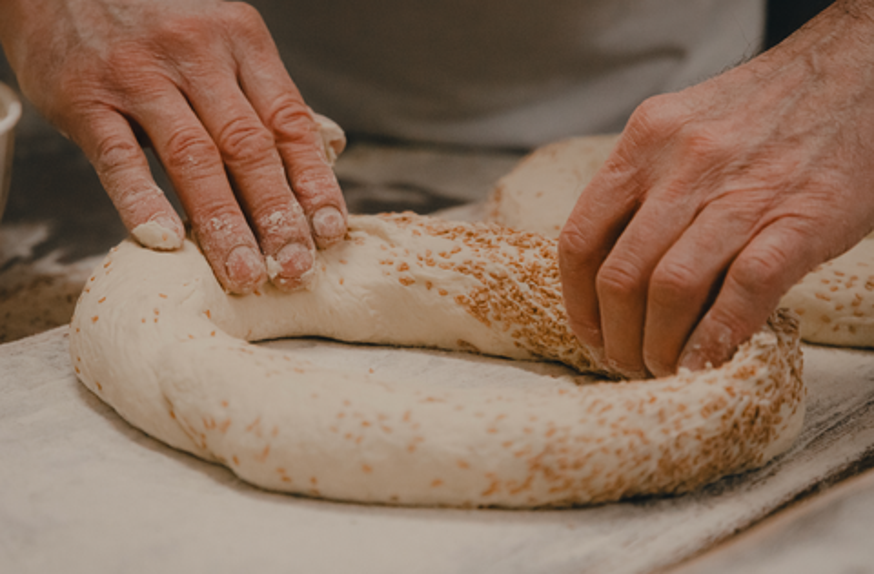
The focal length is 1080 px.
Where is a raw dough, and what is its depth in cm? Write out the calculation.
Pixel: (419, 423)
Endpoints: (75, 336), (796, 423)
Size in the image = √((796 − 75)² + (423 − 336)²) = 726 px
True size ≈ 29.0 cm
Depth = focal length × true size ÷ size in the image = 1080 × 29.0 ÷ 726 = 43.1 cm
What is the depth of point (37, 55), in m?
0.55
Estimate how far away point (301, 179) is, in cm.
53.2
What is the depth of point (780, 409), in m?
0.44
